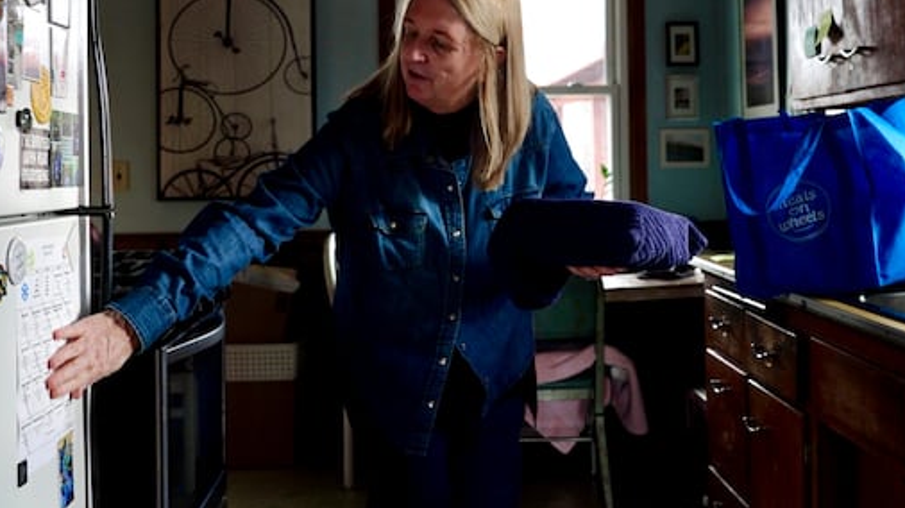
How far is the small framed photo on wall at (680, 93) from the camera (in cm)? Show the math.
Endpoints: (682, 74), (682, 118)
Actual size ≈ 19.7 cm
Size in pixels = 118 - 74 = 44 px
Focal length ≈ 910 px
Distance = focal length × actual size / size in pixels = 910 × 19.7 / 44 = 407.4 cm
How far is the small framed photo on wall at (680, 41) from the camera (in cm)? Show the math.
Endpoints: (682, 20), (682, 66)
Actual size ≈ 20.2 cm
Size in pixels = 66 - 20 = 46 px
Distance = focal length × actual size / size in pixels = 910 × 20.2 / 46 = 399.6 cm
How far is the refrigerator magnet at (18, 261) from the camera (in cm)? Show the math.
Endpoints: (16, 236), (16, 285)
Actual size ≈ 6.2 cm
Size in pixels = 285 - 236 = 49 px
Distance = focal length × actual size / size in pixels = 910 × 6.2 / 49 = 115.1 cm
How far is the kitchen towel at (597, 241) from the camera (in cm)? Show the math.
Endpoints: (497, 276), (691, 220)
Actual size ≈ 30.2 cm
Size in pixels = √((691 - 497)² + (276 - 220)²) = 202 px
Distance = focal length × actual size / size in pixels = 910 × 30.2 / 202 = 136.0 cm
